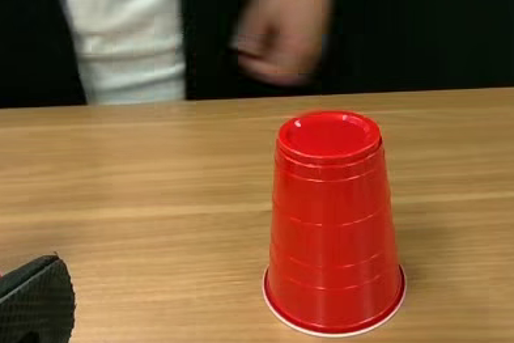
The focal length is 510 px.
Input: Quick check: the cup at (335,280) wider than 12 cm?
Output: no
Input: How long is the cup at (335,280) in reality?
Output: 13.6 cm
